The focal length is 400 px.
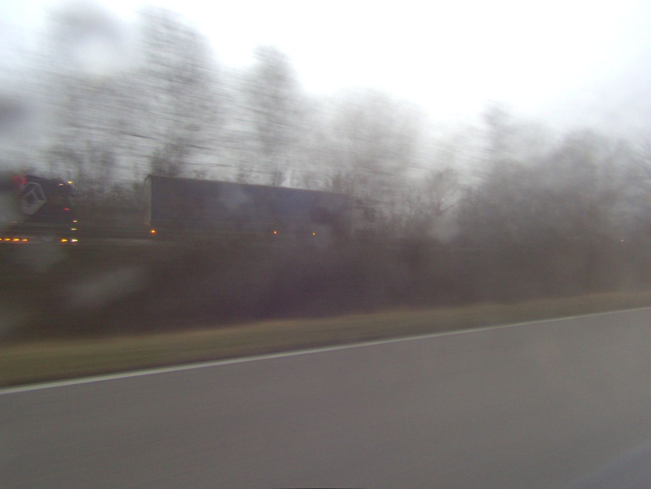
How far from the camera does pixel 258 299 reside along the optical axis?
9.96m

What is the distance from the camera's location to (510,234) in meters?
15.5

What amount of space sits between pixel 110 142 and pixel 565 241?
1767 centimetres

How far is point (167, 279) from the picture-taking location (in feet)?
29.1

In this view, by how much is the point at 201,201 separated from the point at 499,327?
703 cm

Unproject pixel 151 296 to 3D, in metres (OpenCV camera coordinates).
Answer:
(-3.85, 1.10, 8.80)

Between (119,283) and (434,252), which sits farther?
(434,252)

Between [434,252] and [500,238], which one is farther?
[500,238]

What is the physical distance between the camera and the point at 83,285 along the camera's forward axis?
27.7 ft

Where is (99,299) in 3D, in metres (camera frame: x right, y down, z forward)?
(-4.59, 1.07, 8.09)

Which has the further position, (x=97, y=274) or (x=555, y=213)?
(x=555, y=213)

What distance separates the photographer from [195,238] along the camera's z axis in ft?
30.2

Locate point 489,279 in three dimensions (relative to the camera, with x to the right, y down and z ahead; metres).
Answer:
(6.37, 1.30, 15.58)

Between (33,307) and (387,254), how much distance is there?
879cm

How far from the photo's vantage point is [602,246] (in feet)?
64.9

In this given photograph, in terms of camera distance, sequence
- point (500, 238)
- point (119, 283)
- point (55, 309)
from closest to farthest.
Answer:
1. point (55, 309)
2. point (119, 283)
3. point (500, 238)

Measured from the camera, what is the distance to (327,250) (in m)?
10.9

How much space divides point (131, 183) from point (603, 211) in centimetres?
2066

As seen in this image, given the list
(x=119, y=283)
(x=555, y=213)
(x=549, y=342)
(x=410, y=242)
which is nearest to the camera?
(x=549, y=342)

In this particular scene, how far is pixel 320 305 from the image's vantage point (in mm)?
10959

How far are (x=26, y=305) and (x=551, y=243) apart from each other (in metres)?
19.8

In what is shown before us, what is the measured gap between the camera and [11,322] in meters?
7.23

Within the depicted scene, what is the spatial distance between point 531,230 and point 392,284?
31.3ft
